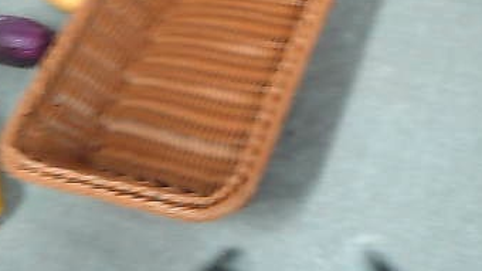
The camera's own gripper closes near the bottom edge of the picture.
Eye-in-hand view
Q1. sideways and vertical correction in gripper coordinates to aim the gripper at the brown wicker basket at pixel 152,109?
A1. 11.9 centimeters left, 8.7 centimeters down.

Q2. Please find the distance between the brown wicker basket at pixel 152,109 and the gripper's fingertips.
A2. Roughly 38.4 centimeters.

